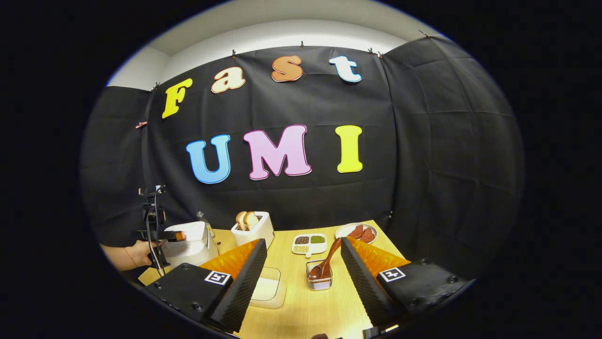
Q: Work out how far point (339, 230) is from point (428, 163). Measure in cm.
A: 65.3 cm
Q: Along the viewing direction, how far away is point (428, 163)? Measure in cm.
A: 63.3 cm
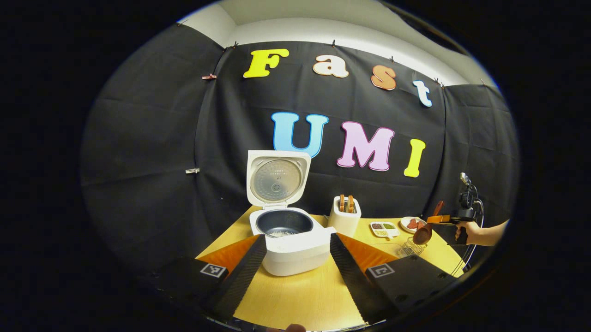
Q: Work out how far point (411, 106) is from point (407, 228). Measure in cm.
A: 90.8 cm
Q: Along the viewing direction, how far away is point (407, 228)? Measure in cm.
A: 59.1 cm
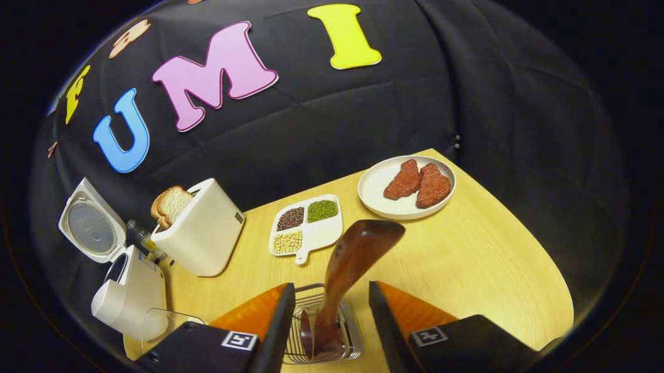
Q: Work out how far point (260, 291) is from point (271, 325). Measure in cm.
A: 24.8 cm
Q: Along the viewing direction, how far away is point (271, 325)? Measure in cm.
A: 7.7 cm
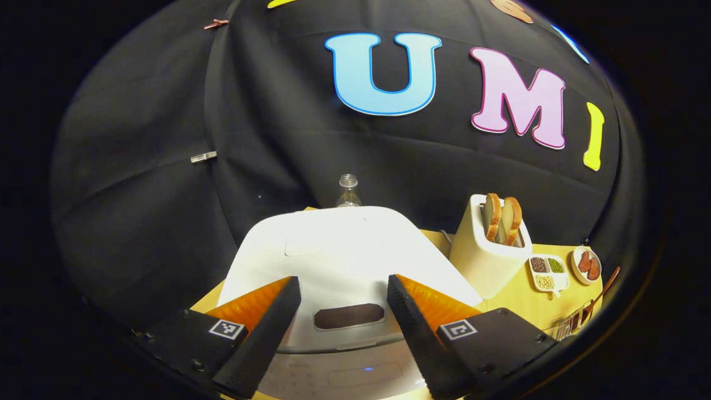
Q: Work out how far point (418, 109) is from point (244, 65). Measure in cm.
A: 62.0 cm
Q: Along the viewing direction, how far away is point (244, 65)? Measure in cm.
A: 46.5 cm
